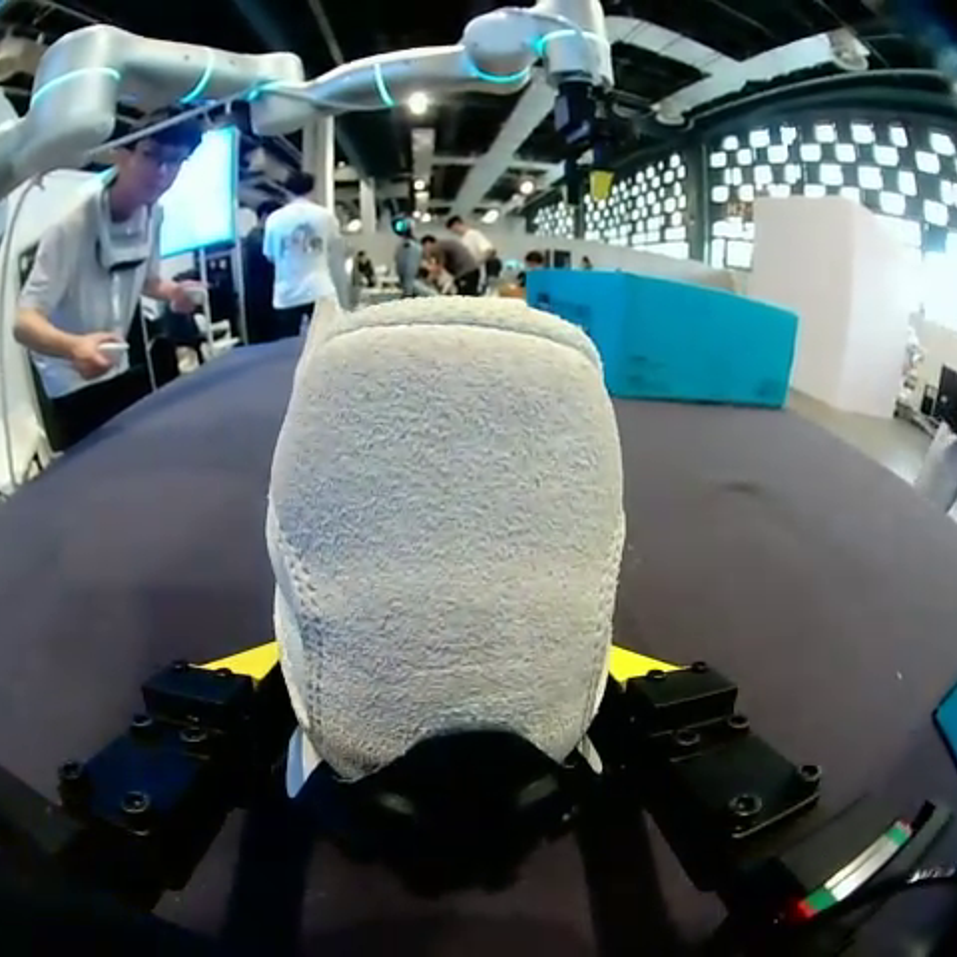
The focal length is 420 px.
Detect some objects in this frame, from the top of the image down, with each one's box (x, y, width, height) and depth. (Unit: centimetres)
lit display screen: [160, 128, 77, 131]; 142.9 cm
blue box: [526, 269, 272, 138]; 38.7 cm

